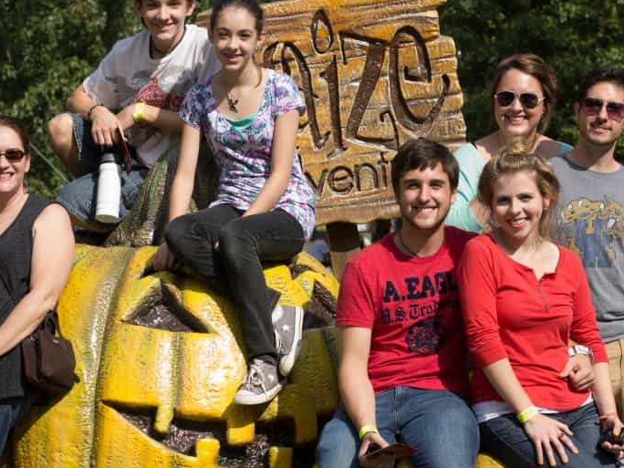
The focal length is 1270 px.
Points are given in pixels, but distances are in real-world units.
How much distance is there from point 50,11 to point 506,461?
12.0 metres

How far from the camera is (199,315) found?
13.9ft

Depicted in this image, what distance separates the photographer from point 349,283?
13.1 ft

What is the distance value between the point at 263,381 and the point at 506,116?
1347mm

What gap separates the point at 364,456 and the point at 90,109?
78.3 inches

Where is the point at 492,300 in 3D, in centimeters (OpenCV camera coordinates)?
(55, 20, 386)

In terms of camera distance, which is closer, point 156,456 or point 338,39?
point 156,456

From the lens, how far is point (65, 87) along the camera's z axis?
1474cm

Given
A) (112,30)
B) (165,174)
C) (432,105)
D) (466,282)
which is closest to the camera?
(466,282)

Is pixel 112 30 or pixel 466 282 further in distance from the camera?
pixel 112 30

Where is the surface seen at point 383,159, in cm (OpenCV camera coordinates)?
(33, -35, 596)

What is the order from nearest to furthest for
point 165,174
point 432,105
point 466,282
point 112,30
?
point 466,282 < point 165,174 < point 432,105 < point 112,30

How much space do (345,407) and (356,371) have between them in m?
0.12

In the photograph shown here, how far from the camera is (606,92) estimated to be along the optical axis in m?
4.58

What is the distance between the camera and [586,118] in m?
4.59

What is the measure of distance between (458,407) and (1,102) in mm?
12125

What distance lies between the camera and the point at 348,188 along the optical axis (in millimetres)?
5980

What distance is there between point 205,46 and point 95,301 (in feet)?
3.91

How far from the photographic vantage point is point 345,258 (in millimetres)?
6157

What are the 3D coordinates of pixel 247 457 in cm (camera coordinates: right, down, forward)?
(-21, 74, 420)

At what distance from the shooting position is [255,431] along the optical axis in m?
4.23

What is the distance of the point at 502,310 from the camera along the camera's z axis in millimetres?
3911

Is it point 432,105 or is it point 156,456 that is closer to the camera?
point 156,456
